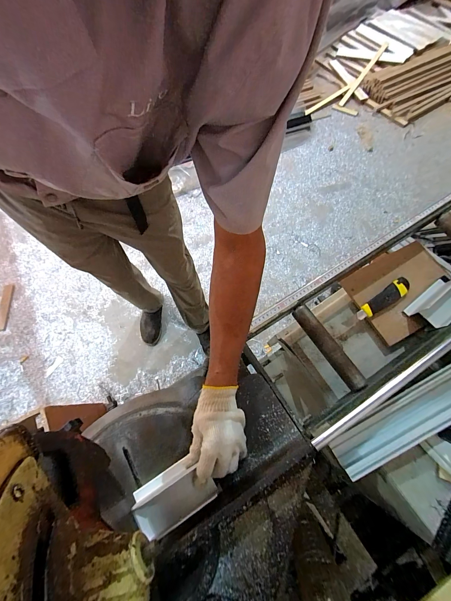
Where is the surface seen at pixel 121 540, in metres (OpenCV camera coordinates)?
(-0.096, 0.221, 0.233)

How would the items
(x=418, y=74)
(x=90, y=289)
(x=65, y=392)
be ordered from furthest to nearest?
(x=418, y=74)
(x=90, y=289)
(x=65, y=392)

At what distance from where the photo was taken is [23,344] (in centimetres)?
122.6

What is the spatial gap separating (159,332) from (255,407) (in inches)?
33.23

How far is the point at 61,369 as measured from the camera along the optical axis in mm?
1178

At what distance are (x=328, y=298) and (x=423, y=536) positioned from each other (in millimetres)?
524

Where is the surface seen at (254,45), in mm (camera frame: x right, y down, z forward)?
(19, -169, 167)

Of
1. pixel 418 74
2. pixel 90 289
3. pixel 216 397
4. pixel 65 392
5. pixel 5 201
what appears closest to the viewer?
pixel 216 397

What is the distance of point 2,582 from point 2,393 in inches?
53.28

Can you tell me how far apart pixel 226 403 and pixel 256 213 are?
1.005ft

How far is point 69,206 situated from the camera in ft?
1.63

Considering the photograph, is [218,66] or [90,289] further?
[90,289]

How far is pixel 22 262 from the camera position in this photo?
1.40 m

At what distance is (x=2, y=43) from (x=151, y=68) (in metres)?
0.09

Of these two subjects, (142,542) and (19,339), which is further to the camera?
(19,339)

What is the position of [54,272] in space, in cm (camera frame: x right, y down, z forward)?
(-94.0, -15.5, 137.0)

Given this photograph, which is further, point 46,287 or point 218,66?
point 46,287

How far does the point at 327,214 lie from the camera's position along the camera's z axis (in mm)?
1506

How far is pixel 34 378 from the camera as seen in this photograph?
45.88 inches

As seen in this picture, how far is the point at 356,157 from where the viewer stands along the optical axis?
5.578 ft

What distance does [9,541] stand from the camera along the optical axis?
0.17 metres

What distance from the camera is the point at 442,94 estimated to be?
191.6cm

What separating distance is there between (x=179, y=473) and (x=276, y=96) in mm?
508
